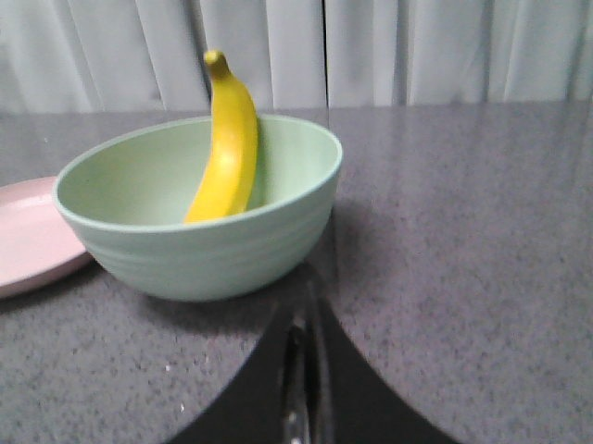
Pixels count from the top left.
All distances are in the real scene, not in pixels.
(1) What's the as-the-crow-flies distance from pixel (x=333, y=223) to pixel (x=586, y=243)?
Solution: 20.0 cm
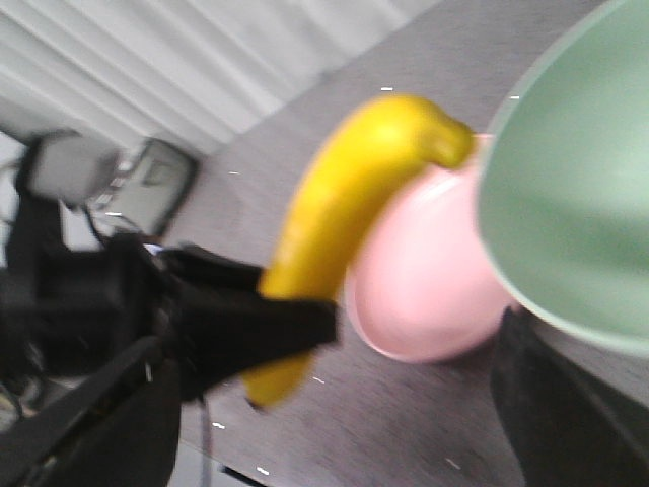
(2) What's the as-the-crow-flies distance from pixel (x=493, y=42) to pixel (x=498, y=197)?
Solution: 32.1 cm
